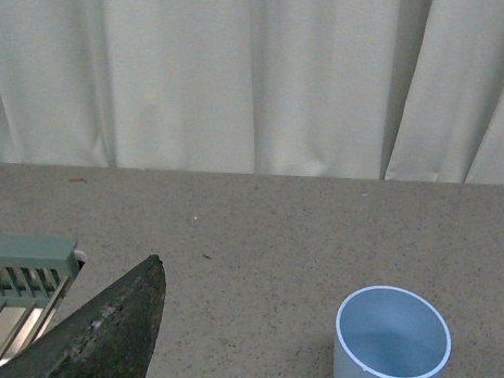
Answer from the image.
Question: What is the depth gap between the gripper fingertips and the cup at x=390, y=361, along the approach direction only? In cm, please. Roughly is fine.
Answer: 16 cm more.

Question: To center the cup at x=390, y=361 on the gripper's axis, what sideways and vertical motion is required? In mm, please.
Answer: Go 63 mm to the right and 233 mm down.

